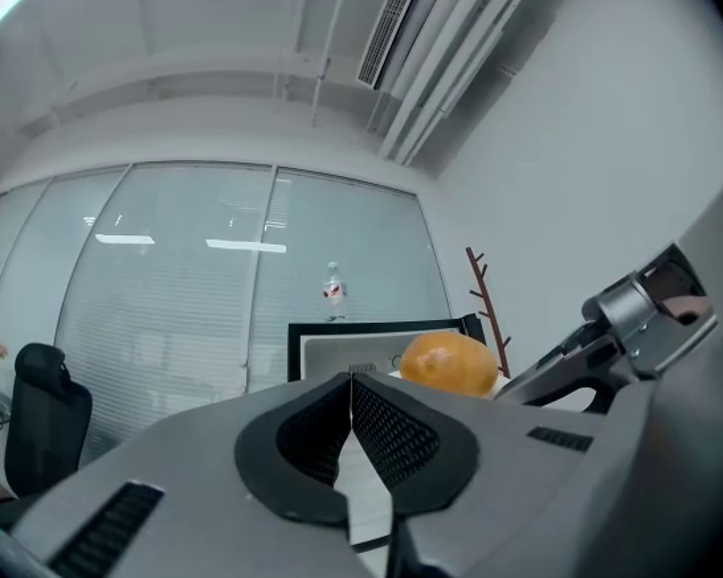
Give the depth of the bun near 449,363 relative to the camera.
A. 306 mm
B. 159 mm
B
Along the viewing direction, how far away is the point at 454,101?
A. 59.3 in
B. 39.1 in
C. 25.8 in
B
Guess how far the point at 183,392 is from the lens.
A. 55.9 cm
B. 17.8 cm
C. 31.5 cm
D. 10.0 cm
A
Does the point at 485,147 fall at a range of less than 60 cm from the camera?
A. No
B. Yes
A
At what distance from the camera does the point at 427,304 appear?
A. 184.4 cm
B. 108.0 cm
B
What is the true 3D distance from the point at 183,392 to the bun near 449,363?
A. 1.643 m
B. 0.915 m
B
